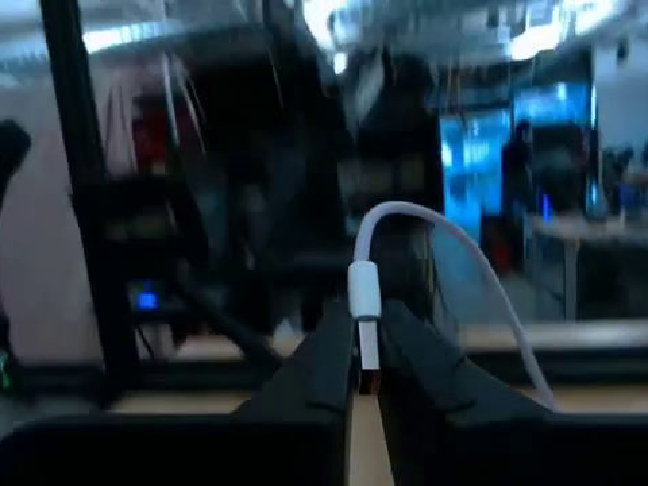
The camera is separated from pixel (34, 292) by 2.12 meters.
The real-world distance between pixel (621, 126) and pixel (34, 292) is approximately 4.41 meters.
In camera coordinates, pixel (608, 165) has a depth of 3.48 meters.
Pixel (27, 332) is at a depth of 2.16 meters.
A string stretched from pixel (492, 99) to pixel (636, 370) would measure 3.72 meters.
